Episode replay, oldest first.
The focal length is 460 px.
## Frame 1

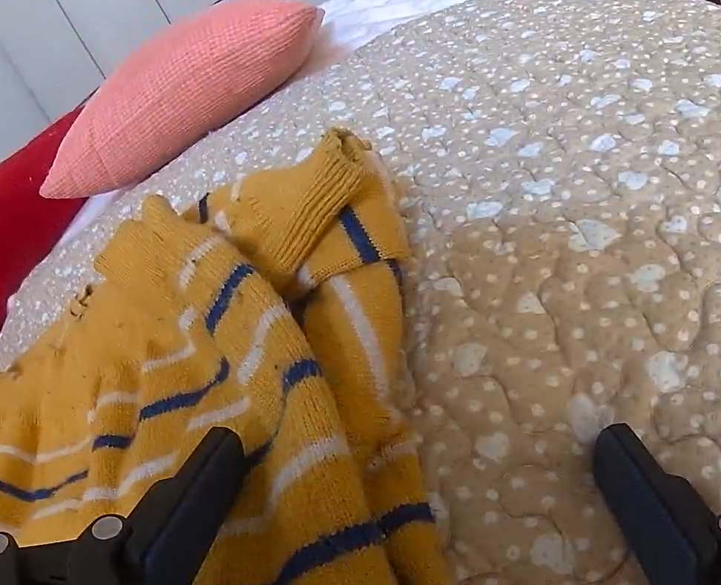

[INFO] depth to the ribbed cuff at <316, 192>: 142 mm.
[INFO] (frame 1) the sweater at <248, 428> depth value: 120 mm.
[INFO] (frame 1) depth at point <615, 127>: 172 mm.
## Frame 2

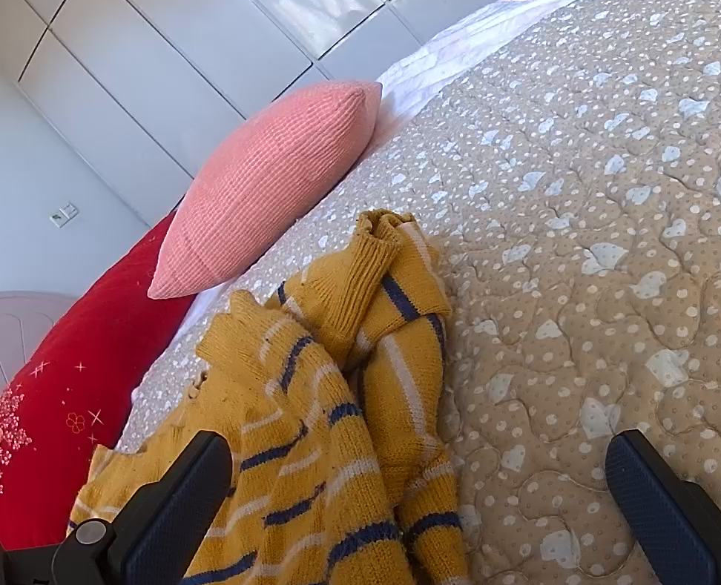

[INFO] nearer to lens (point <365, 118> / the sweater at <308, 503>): The sweater at <308, 503>.
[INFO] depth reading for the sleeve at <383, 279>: 183 mm.
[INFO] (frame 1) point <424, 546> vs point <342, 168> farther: Point <342, 168>.
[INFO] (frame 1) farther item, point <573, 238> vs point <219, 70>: Point <219, 70>.
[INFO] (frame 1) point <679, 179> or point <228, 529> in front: Point <228, 529>.
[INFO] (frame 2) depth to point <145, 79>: 1916 mm.
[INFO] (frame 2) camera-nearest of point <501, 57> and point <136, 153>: Point <501, 57>.
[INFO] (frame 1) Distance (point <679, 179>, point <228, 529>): 186 mm.
